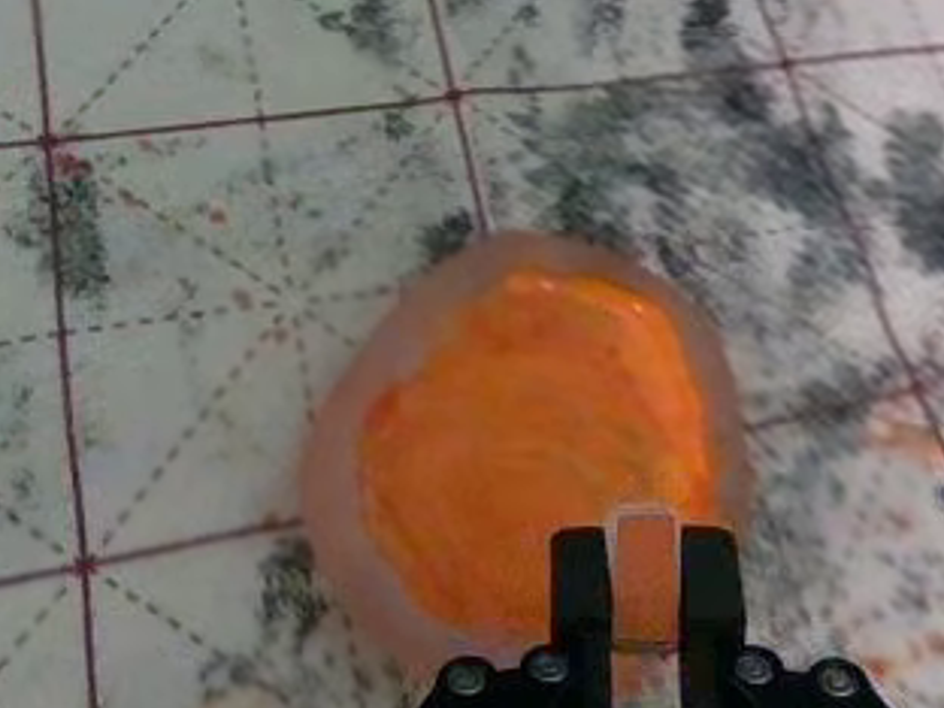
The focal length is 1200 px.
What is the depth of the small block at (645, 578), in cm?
14.9
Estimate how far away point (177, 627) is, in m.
0.236
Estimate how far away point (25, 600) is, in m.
0.234
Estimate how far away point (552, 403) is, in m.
0.263
